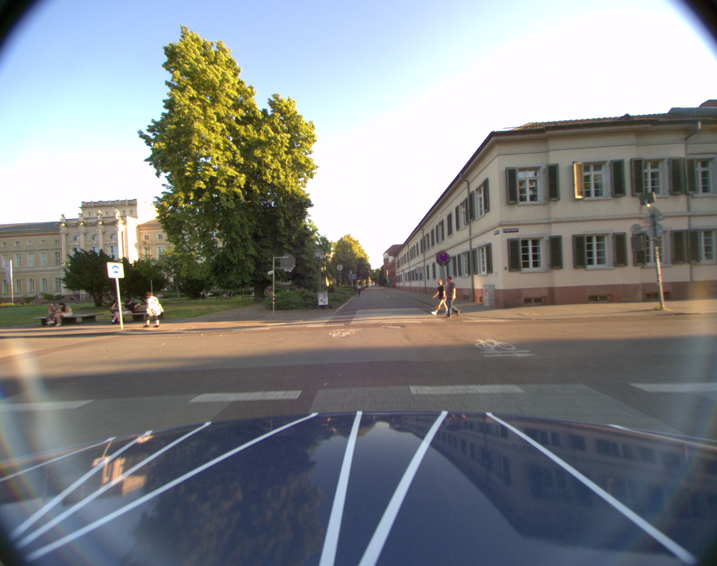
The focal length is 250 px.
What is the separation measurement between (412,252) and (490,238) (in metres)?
24.6

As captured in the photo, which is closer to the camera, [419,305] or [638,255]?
[638,255]

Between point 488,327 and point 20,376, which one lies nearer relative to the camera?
point 20,376

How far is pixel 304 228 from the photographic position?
84.6 ft

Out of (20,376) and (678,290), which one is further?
(678,290)

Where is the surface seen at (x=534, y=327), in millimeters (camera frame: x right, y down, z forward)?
(5726, 1381, 8269)

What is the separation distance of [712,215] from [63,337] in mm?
30081

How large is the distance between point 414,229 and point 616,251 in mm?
22432

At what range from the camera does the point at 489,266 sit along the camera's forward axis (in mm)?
13516

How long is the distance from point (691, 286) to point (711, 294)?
3.86 feet

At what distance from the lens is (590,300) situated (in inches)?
481

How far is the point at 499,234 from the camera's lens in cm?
1254

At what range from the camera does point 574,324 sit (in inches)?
344

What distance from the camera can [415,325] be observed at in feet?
30.4

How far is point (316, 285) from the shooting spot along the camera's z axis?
82.0 feet

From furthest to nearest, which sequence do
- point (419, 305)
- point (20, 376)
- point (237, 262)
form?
point (237, 262), point (419, 305), point (20, 376)

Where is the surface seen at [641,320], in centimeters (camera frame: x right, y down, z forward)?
(987, 121, 884)

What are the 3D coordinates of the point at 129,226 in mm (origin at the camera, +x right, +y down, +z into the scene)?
(-53020, -13725, 58058)

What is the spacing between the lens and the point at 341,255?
206 feet

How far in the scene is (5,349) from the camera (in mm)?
8723

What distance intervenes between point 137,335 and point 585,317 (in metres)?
18.2

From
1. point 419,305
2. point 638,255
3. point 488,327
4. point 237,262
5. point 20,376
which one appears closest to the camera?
point 20,376

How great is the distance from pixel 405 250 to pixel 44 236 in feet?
284
